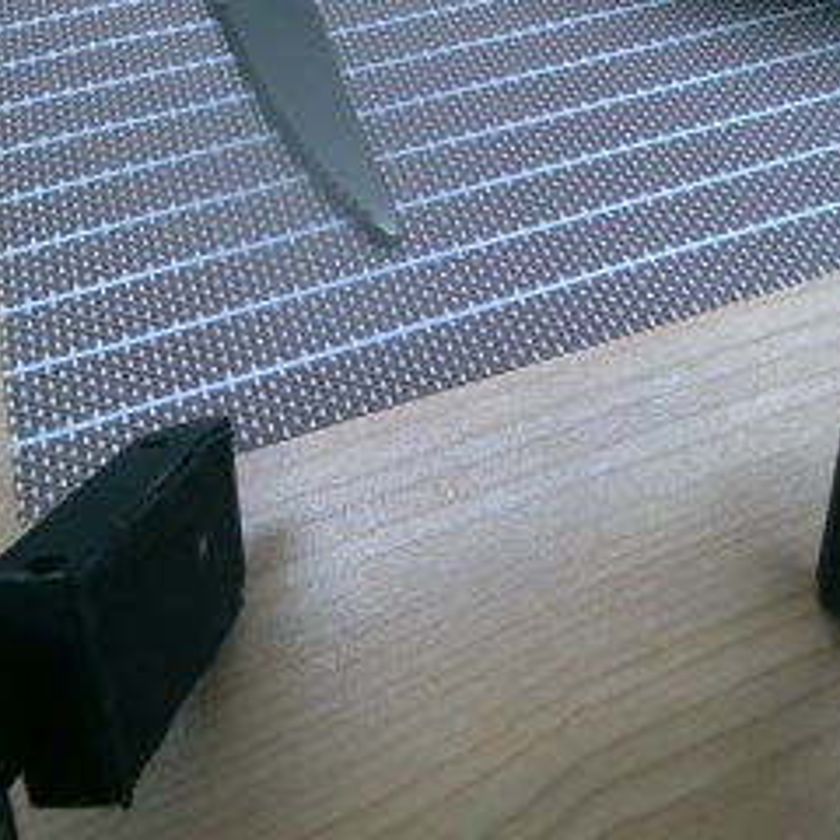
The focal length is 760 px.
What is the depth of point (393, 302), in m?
0.122
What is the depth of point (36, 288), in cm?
12.3
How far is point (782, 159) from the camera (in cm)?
13.9
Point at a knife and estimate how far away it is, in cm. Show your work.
Pixel: (292, 75)
Edge pixels: (280, 131), (347, 100)
Size in pixels = sqrt((347 - 280)**2 + (131 - 100)**2) = 74 px
True size ~ 1.4 cm
Depth = focal length * true size / size in pixels = 760 * 1.4 / 74 = 14.4 cm
